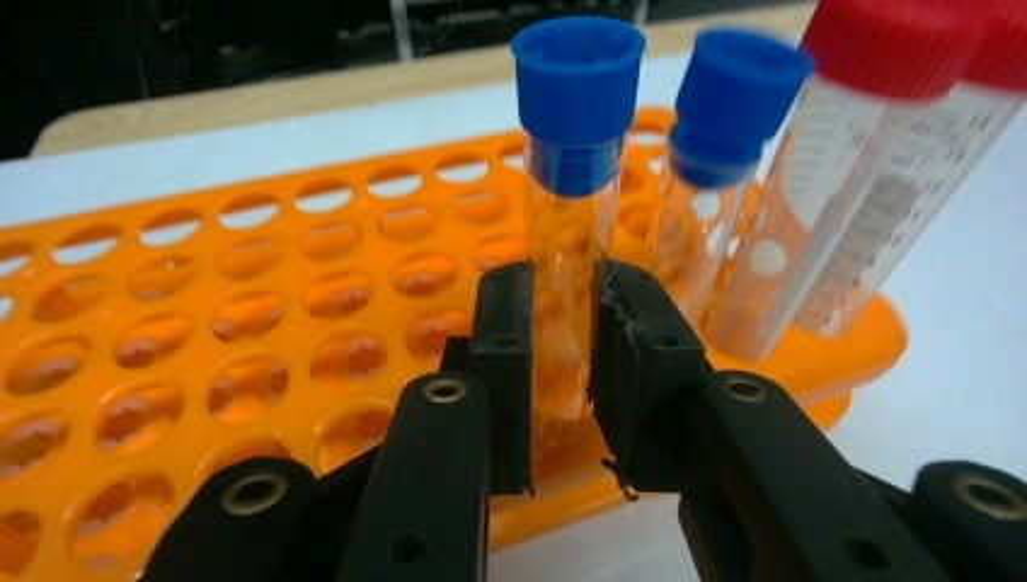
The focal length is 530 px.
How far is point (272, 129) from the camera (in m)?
0.28
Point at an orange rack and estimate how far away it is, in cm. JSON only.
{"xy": [226, 316], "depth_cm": 13.5}
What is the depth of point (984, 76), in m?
0.08
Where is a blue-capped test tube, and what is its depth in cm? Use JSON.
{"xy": [747, 73], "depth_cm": 6.8}
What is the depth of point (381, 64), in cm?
175.0
